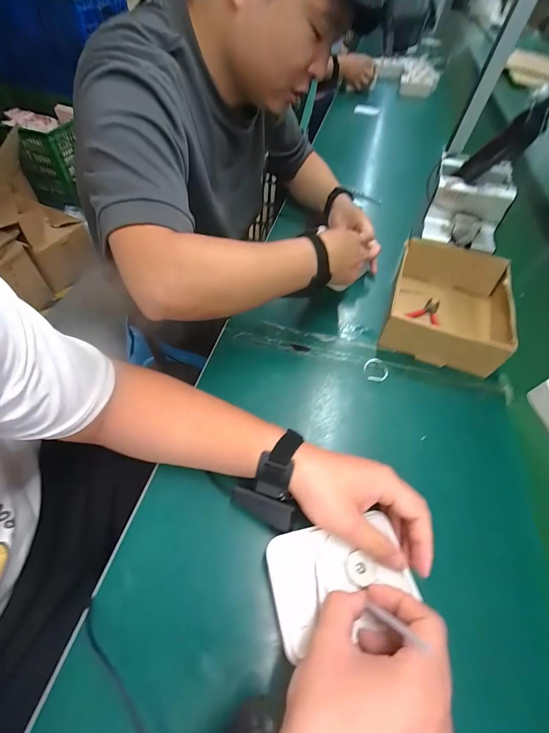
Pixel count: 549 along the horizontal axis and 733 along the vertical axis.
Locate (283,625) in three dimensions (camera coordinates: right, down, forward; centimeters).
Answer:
(0.8, 22.7, 28.1)

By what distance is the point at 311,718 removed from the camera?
0.637 feet

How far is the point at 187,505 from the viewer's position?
1.197 ft

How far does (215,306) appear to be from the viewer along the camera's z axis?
383mm

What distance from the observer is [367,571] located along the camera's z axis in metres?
0.300

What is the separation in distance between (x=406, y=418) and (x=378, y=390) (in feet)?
0.177

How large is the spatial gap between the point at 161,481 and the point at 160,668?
163mm

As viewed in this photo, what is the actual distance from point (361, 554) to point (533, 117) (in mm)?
564

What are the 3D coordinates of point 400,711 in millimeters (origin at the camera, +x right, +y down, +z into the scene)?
(72, 196, 183)

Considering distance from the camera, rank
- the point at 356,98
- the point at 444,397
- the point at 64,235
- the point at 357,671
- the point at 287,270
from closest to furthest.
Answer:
the point at 357,671
the point at 287,270
the point at 444,397
the point at 356,98
the point at 64,235

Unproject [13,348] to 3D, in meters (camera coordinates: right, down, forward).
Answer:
(-0.199, -0.014, 0.244)

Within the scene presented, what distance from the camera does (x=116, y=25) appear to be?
39.2 centimetres

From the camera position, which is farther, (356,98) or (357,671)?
(356,98)

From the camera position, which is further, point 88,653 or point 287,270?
point 287,270

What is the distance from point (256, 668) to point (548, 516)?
1.246ft

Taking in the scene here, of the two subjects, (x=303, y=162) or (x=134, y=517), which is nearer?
(x=134, y=517)

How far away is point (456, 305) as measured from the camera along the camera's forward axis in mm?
586

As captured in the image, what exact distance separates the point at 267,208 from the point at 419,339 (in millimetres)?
642

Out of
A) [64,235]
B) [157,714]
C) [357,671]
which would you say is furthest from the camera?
[64,235]

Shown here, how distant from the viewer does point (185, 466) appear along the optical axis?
0.373 m

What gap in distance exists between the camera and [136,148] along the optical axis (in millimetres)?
368

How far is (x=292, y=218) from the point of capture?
29.17 inches

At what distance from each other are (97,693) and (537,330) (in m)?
0.904
